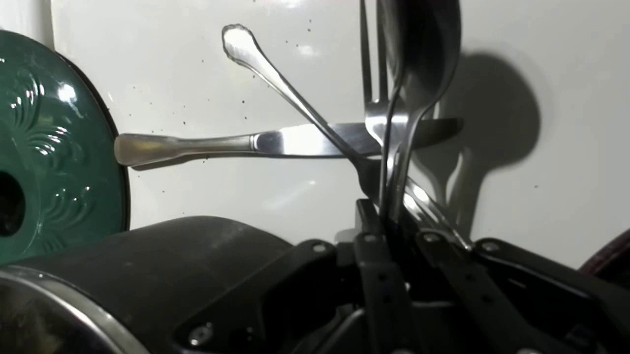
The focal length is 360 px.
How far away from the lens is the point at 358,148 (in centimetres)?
19.4

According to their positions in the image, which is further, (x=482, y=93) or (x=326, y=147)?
(x=326, y=147)

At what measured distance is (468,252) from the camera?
0.124 m

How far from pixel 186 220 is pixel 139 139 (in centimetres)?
6.7

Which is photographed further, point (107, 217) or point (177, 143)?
point (107, 217)

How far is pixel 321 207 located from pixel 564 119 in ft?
0.411

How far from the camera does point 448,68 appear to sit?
0.141 m

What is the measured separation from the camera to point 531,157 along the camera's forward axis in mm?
166

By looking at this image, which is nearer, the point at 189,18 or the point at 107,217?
the point at 189,18

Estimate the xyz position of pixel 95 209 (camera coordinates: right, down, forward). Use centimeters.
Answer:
(-16.0, 2.2, 26.0)

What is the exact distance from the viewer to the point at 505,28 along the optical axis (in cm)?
16.4

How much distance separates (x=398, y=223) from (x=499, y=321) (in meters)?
0.069

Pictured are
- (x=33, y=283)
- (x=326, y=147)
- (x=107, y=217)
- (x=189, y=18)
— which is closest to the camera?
(x=33, y=283)

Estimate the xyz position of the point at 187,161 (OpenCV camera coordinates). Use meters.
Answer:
(-0.086, -0.012, 0.241)

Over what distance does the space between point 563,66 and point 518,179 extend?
5.2 cm

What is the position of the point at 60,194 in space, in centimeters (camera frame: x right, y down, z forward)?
(-18.5, 1.1, 26.2)

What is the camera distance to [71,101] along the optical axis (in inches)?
10.14

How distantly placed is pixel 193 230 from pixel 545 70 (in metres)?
0.194

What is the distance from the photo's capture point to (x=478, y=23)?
0.168m

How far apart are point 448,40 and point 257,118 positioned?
11.8 centimetres

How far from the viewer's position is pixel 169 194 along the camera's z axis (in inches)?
9.86

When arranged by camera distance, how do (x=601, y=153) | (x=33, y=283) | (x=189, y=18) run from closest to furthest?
(x=33, y=283), (x=601, y=153), (x=189, y=18)

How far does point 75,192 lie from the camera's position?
0.260 m
